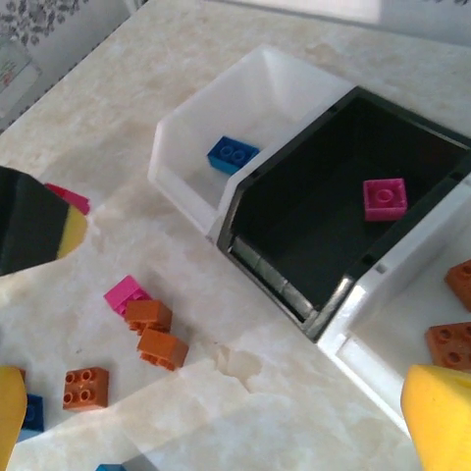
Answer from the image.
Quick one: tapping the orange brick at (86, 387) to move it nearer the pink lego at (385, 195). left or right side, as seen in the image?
left

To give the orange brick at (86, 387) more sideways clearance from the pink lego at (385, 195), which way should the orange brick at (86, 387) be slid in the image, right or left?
left

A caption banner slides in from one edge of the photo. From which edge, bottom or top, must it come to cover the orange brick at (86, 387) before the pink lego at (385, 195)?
bottom

